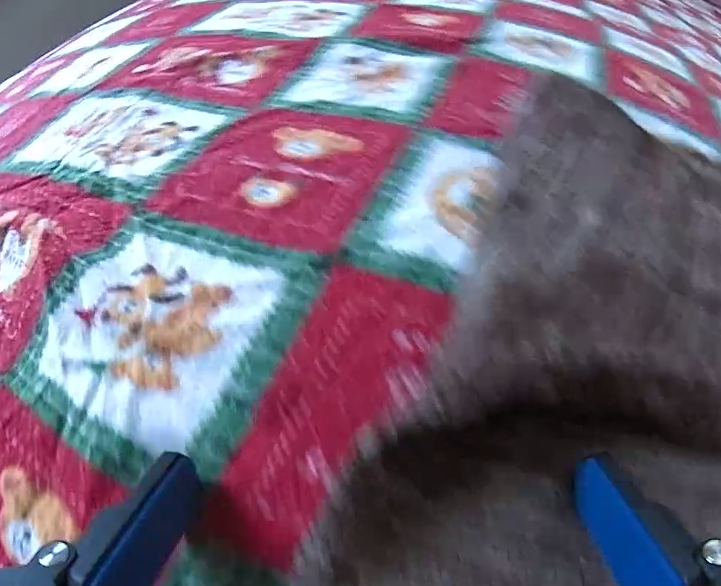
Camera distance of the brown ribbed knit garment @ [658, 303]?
117 mm, roughly.

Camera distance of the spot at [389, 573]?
81 mm, roughly.

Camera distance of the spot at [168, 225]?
157 mm, roughly.

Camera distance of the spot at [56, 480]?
96 mm, roughly.

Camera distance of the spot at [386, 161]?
178 mm, roughly.

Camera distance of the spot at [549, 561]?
81 mm, roughly.

